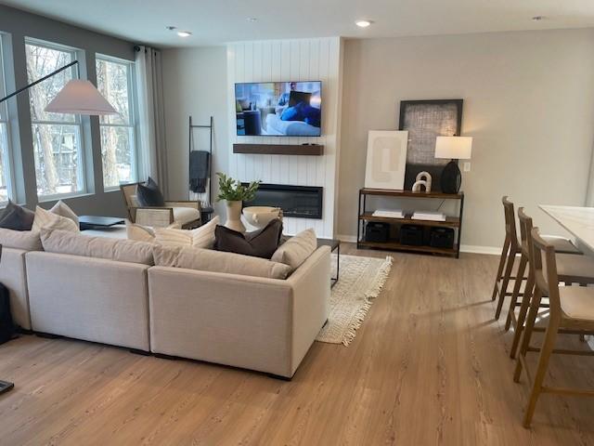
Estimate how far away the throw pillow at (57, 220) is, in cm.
314.1
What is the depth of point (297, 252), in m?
2.79
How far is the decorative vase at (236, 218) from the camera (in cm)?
377.3
